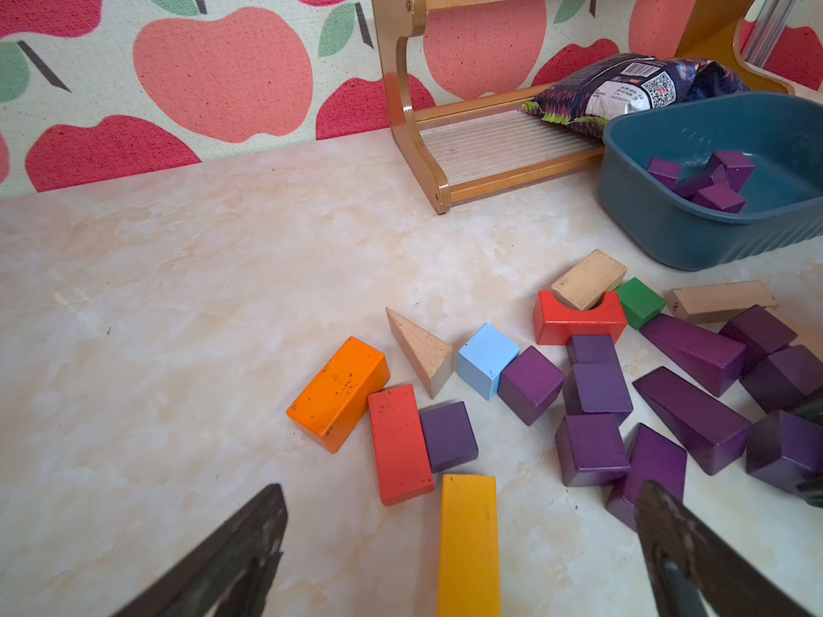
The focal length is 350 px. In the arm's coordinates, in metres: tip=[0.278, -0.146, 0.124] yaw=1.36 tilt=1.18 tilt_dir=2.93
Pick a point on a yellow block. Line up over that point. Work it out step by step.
Yellow block: at (468, 544)
Spot straight below the gripper: (458, 551)
Gap right in the image ~ 0.005 m
Gap up in the image ~ 0.003 m
Image right, in the arm's axes = (cos(yaw), sin(yaw)) = (cos(1.36), sin(1.36)) = (0.209, 0.978)
Image up, in the arm's axes = (-sin(yaw), cos(yaw)) = (-0.978, 0.209)
Move = gap right * image right + gap up * image up = 0.005 * (0.209, 0.978) + 0.003 * (-0.978, 0.209) = (-0.002, 0.006) m
New position = tip + move = (0.278, -0.146) + (-0.002, 0.006) = (0.276, -0.140) m
Distance to move = sqrt((-0.002)**2 + 0.006**2) = 0.006 m
Lined up to begin with (within 0.02 m)? 0.006 < 0.02, so yes
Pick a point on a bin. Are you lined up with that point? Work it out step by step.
Bin: at (716, 234)
Spot straight below the gripper: (458, 551)
Gap right in the image ~ 0.196 m
Gap up in the image ~ 0.181 m
Image right, in the arm's axes = (cos(yaw), sin(yaw)) = (cos(1.36), sin(1.36)) = (0.209, 0.978)
Image up, in the arm's axes = (-sin(yaw), cos(yaw)) = (-0.978, 0.209)
Move = gap right * image right + gap up * image up = 0.196 * (0.209, 0.978) + 0.181 * (-0.978, 0.209) = (-0.136, 0.230) m
New position = tip + move = (0.278, -0.146) + (-0.136, 0.230) = (0.142, 0.084) m
Distance to move = sqrt((-0.136)**2 + 0.230**2) = 0.267 m
Lined up (within 0.02 m)? 0.267 >= 0.02, so no
